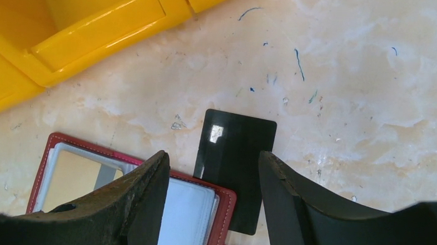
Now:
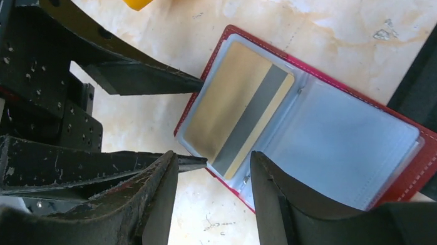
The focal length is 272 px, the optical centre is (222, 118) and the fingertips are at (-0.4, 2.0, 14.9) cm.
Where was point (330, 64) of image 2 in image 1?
[148, 153]
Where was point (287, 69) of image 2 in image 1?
[114, 165]
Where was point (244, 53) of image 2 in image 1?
[73, 159]
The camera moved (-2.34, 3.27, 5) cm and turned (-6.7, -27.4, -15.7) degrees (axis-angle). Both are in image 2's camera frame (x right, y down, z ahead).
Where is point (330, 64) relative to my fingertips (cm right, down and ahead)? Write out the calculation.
Same point in image 1: (148, 153)
Lens distortion: small
Corrected for the turn = (148, 153) rotated by (6.7, 27.4, 15.7) degrees = (277, 117)
Shift in x = 277 - 330 = -53 px
Pixels from centre = 277 - 222 = 55 px
Depth = (focal length * move right - pixels from centre * move ahead) / shift = (272 * (-2.34) - 55 * 5) / (-53) = (-636.48 - 275) / (-53) = -911.48 / (-53) = 17.2 cm
Right of the camera = (x - centre x) * depth / focal length = (330 - 222) * 17.2 / 272 = 6.8 cm
Down from the camera = (y - centre y) * depth / focal length = (64 - 118) * 17.2 / 272 = -3.4 cm
From the fingertips = (right, down, depth) - fingertips = (6.8, -3.4, 17.2) - (-0.4, 2.0, 14.9) = (7.2, -5.4, 2.3) cm
Between the fingers? no
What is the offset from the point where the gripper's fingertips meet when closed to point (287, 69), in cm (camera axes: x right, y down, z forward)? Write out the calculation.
Same point in image 1: (114, 165)
Lens distortion: small
Corrected for the turn = (114, 165) rotated by (6.7, 27.4, 15.7) degrees = (245, 119)
Shift in y = 119 - 69 = 50 px
Pixels from centre = 119 - 118 = 1 px
Depth = (focal length * move down - pixels from centre * move ahead) / shift = (272 * 3.27 - 1 * 5) / 50 = (889.44 - 5) / 50 = 884.44 / 50 = 17.7 cm
Right of the camera = (x - centre x) * depth / focal length = (287 - 222) * 17.7 / 272 = 4.2 cm
Down from the camera = (y - centre y) * depth / focal length = (69 - 118) * 17.7 / 272 = -3.2 cm
From the fingertips = (right, down, depth) - fingertips = (4.2, -3.2, 17.7) - (-0.4, 2.0, 14.9) = (4.6, -5.2, 2.8) cm
Between the fingers? no
